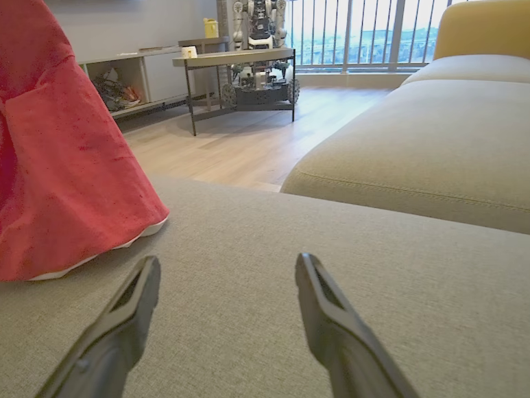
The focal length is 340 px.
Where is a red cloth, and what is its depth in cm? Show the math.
Position in the image: (55, 200)
Endpoints: (43, 273), (53, 16)
Size in pixels = √((53 - 43)² + (273 - 16)²) = 257 px
Real size ≈ 21.5 cm
Distance = focal length × real size / size in pixels = 340 × 21.5 / 257 = 28.4 cm
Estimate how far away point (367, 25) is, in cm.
337.6
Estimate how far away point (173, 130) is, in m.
2.447
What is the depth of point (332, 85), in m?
3.680
